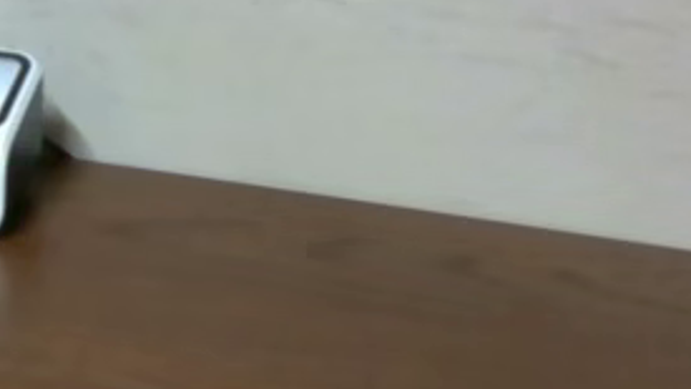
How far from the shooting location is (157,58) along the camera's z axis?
592 millimetres

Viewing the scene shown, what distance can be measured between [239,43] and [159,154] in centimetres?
10.5

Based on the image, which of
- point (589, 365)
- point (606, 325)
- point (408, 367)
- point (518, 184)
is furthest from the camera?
point (518, 184)

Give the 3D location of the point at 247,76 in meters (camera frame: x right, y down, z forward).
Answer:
(-0.072, -0.084, 0.596)

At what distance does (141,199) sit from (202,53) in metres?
0.114

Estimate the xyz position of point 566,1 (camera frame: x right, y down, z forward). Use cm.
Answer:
(14.0, -12.4, 57.8)

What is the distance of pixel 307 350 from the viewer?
0.430 m

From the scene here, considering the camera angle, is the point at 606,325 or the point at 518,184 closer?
the point at 606,325

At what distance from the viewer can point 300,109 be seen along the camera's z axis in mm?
606

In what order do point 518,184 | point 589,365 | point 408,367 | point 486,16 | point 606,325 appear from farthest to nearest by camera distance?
point 518,184 > point 486,16 > point 606,325 > point 589,365 > point 408,367

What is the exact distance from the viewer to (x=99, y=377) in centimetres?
37.4

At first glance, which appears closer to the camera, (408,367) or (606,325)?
(408,367)

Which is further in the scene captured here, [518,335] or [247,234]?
[247,234]

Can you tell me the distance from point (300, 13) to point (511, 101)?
159 millimetres

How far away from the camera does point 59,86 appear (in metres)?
0.600

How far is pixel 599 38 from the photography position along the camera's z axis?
0.587m

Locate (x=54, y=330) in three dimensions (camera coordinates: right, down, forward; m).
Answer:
(-0.152, 0.070, 0.405)

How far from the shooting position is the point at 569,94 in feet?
1.971

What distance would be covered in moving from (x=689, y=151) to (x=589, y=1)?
5.17 inches

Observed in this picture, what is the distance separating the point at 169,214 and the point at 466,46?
0.232 metres

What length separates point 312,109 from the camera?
60.6cm

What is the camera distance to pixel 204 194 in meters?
0.589

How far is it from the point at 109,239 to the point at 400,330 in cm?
19.1
